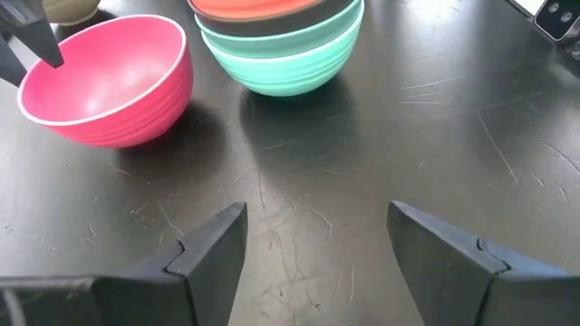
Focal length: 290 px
What translation of the gripper, in its own frame, lands the fingertips on the magenta bowl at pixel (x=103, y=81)? Use cm. Digits only. Use signs: + is right and up and forward. -> -19.9, 3.5, 20.4
